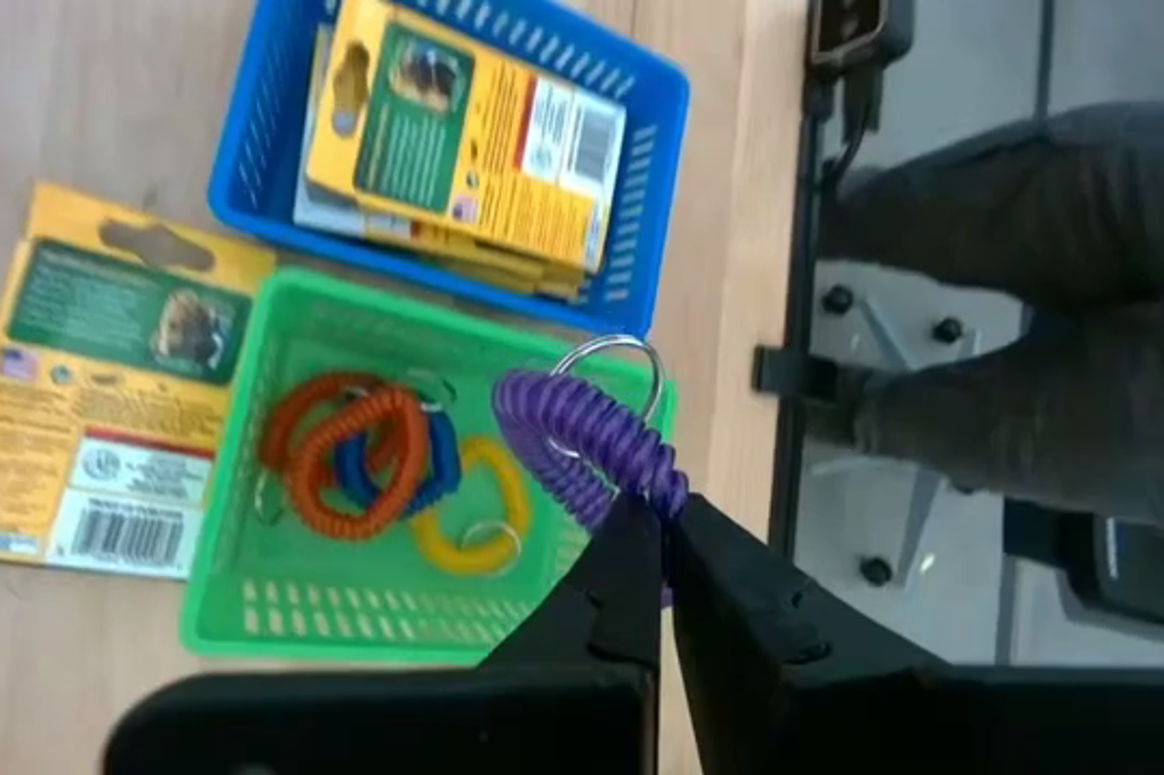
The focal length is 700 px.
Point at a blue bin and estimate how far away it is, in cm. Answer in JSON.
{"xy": [545, 33], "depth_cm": 26.1}
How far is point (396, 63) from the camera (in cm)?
24.1
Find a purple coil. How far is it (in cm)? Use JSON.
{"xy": [556, 409], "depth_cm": 11.5}
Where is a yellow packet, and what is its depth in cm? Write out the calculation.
Position in the image: (89, 428)
Endpoints: (52, 564), (149, 219)
Size in the image = sqrt((149 - 52)**2 + (564 - 219)**2) = 358 px
Real size ~ 11.1 cm
Depth = focal length * real size / size in the image = 700 * 11.1 / 358 = 21.7 cm
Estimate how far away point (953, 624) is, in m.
1.716
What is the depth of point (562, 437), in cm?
11.5
